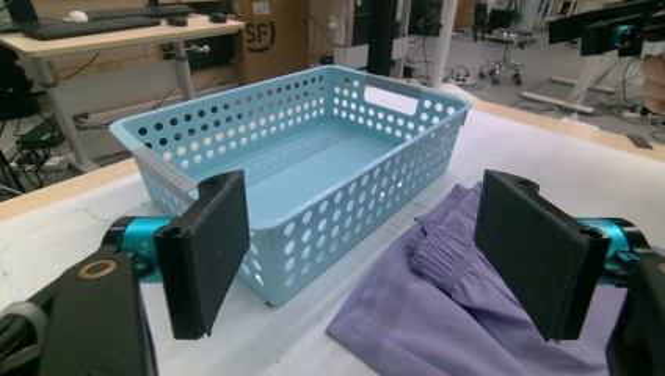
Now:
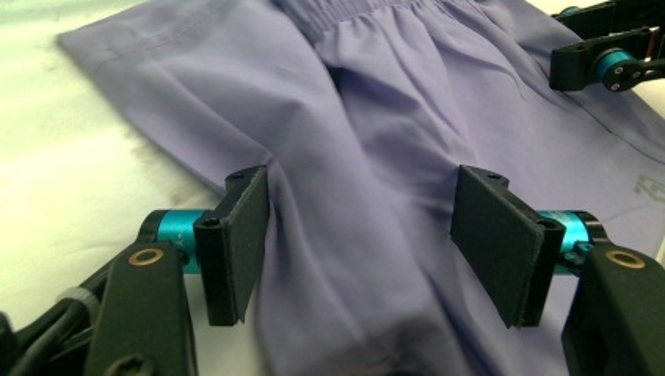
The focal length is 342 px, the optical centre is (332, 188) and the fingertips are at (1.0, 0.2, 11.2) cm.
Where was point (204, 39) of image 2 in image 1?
[399, 316]
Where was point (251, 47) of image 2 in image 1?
[426, 316]
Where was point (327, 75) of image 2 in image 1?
[470, 316]
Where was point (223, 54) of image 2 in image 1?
[414, 323]
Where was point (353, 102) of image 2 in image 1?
[493, 327]
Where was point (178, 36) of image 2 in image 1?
[382, 315]
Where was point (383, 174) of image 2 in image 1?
[531, 367]
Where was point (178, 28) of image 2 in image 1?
[380, 311]
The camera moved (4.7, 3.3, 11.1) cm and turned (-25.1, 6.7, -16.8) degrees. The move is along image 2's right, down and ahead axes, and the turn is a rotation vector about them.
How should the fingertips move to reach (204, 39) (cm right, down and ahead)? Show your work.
Same point in image 1: (399, 316)
Lens distortion: small
With the camera's turn undone = (399, 316) rotated by (25.1, -6.7, 16.8) degrees = (340, 169)
Parallax in x = 340 − 204 = 136 px
Pixels from centre = 340 − 332 = 8 px
Depth = (focal length × move right − pixels from centre × move ahead) ÷ parallax = (342 × 4.7 − 8 × 11.1) ÷ 136 = (1607.4 − 88.8) ÷ 136 = 1518.6 ÷ 136 = 11.2 cm
Right of the camera = (x − centre x) × depth ÷ focal length = (204 − 332) × 11.2 ÷ 342 = -4.2 cm
Down from the camera = (y − centre y) × depth ÷ focal length = (39 − 188) × 11.2 ÷ 342 = -4.9 cm
From the fingertips = (right, down, depth) − fingertips = (-4.2, -4.9, 11.2) − (1.0, 0.2, 11.2) = (-5.2, -5.1, 0.0) cm
Between the fingers? no
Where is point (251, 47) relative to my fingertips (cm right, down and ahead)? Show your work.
Same point in image 1: (426, 316)
Lens distortion: small
With the camera's turn undone = (426, 316) rotated by (25.1, -6.7, 16.8) degrees = (363, 175)
Parallax in y = 175 − 47 = 128 px
Pixels from centre = 175 − 188 = -13 px
Depth = (focal length × move down − pixels from centre × move ahead) ÷ parallax = (342 × 3.3 − (-13) × 11.1) ÷ 128 = (1128.6 − (-144.3)) ÷ 128 = 1272.9 ÷ 128 = 9.9 cm
Right of the camera = (x − centre x) × depth ÷ focal length = (251 − 332) × 9.9 ÷ 342 = -2.3 cm
Down from the camera = (y − centre y) × depth ÷ focal length = (47 − 188) × 9.9 ÷ 342 = -4.1 cm
From the fingertips = (right, down, depth) − fingertips = (-2.3, -4.1, 9.9) − (1.0, 0.2, 11.2) = (-3.3, -4.3, -1.3) cm
Between the fingers? no
